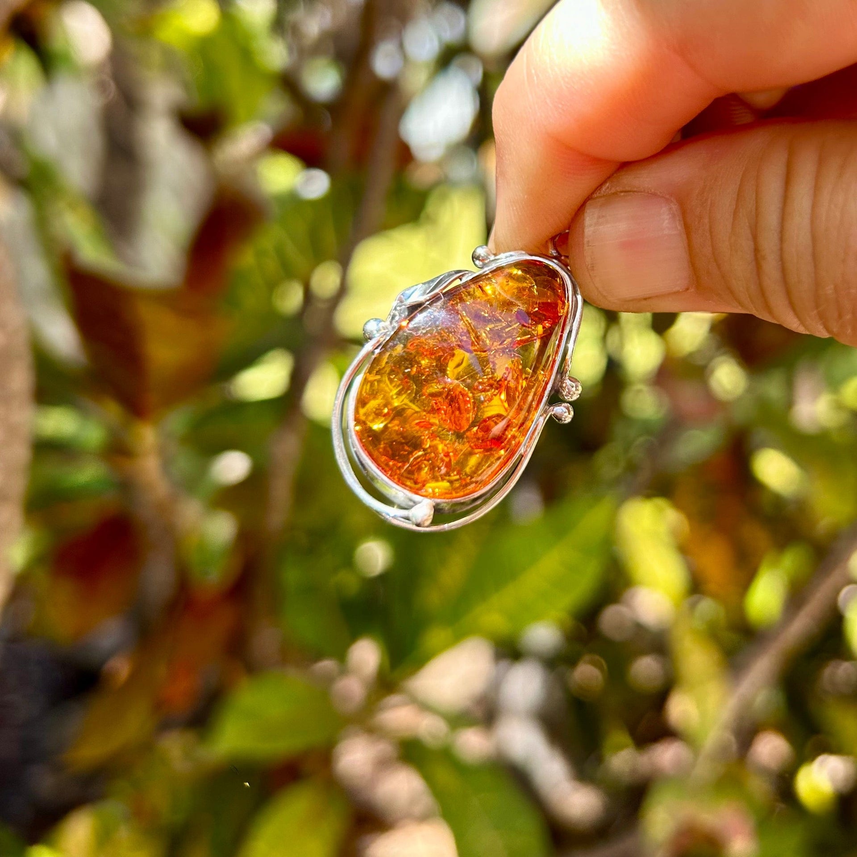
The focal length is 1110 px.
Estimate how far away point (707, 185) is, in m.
0.113
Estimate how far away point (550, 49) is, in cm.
11.1
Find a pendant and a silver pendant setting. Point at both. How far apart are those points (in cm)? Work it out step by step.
Pendant: at (459, 388), depth ≈ 12.2 cm
Silver pendant setting: at (509, 475), depth ≈ 12.4 cm
Gap across the image ≈ 1.1 cm
Depth gap = 12.4 - 12.2 = 0.2 cm
Distance = sqrt(gap across the image^2 + depth gap^2) = sqrt(1.1^2 + 0.2^2) = 1.1 cm
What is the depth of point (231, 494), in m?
0.182
